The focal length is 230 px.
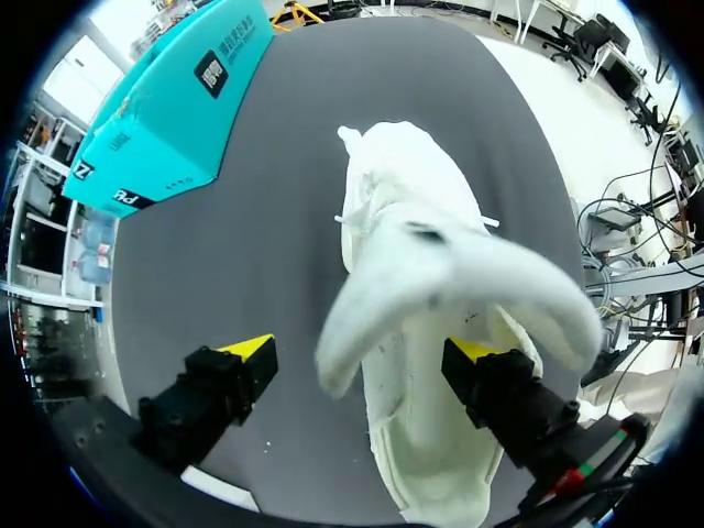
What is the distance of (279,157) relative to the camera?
0.219 m

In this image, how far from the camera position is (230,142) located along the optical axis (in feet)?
0.771

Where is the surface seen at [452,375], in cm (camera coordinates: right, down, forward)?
(4.2, 5.2, 8.7)

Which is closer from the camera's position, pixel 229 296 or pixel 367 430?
pixel 367 430

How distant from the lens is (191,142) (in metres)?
0.173

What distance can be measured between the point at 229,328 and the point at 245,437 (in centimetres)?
12.8

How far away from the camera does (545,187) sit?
0.182 meters

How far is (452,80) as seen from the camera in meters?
0.216

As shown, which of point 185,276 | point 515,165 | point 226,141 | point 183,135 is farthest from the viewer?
point 226,141

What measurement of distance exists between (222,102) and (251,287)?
23.8 centimetres

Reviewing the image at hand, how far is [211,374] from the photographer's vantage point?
5.9 centimetres

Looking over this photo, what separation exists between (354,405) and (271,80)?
41.6 centimetres

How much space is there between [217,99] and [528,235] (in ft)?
1.245

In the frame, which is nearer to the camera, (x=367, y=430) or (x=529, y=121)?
(x=367, y=430)

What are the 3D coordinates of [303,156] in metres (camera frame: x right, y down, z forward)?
(-0.055, -0.104, 0.215)

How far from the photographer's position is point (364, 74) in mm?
230

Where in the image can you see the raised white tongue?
[473,281]

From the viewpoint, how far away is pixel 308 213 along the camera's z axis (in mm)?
203
